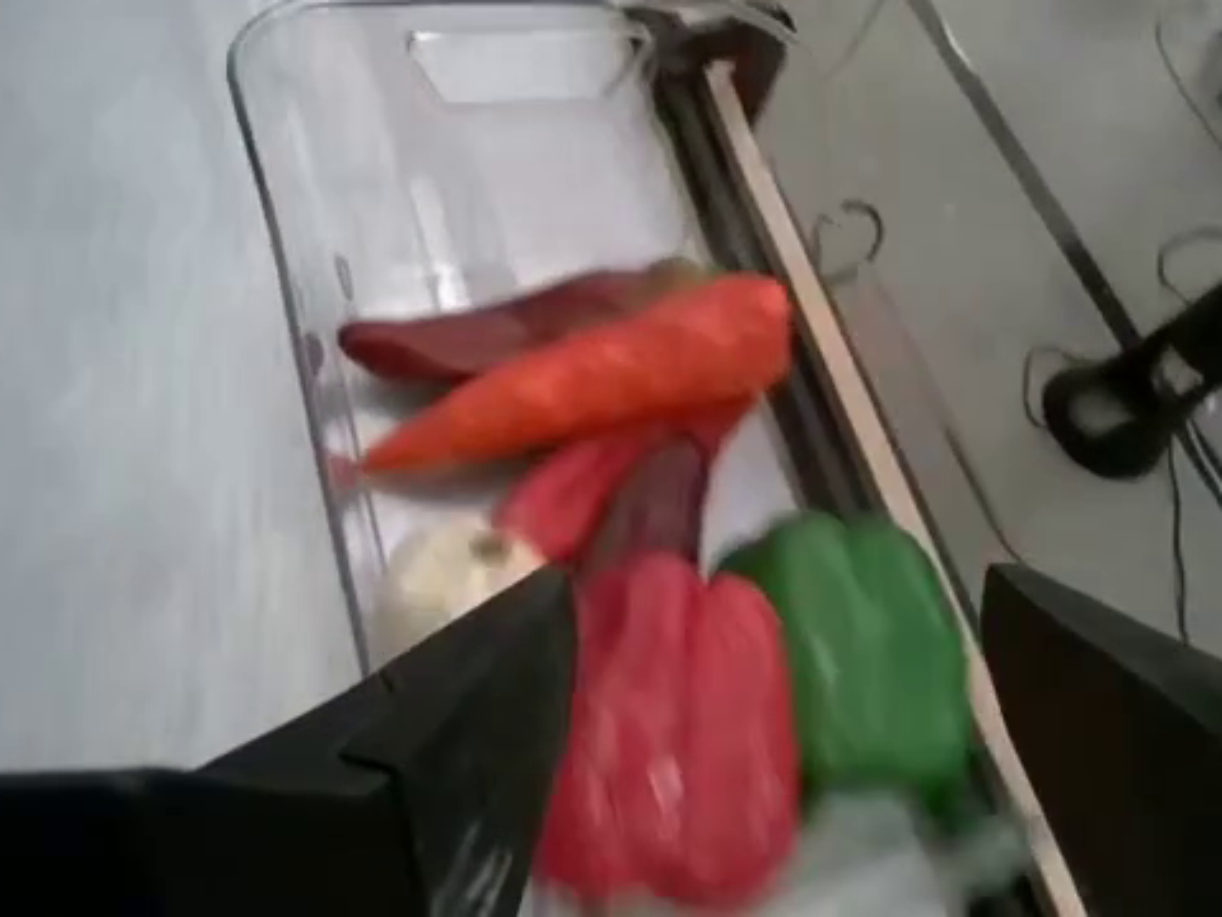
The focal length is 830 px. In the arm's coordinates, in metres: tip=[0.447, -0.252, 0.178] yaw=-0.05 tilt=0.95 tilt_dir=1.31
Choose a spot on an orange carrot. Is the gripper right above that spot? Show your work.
Orange carrot: pixel (698, 352)
Spot straight below the gripper: (654, 733)
Error right in the picture ≈ 0.019 m
Error up in the picture ≈ 0.132 m
Picture right, in the arm's axes = (cos(yaw), sin(yaw)) = (cos(-0.05), sin(-0.05)) = (0.999, -0.050)
Picture up, in the arm's axes = (-sin(yaw), cos(yaw)) = (0.050, 0.999)
Move = error right * picture right + error up * picture up = 0.019 * (0.999, -0.050) + 0.132 * (0.050, 0.999) = (0.026, 0.131) m
Goal = tip + move = (0.447, -0.252) + (0.026, 0.131) = (0.473, -0.121) m
Length of the move = sqrt(0.026^2 + 0.131^2) = 0.134 m
Lined up (within 0.02 m)? 0.134 >= 0.02, so no
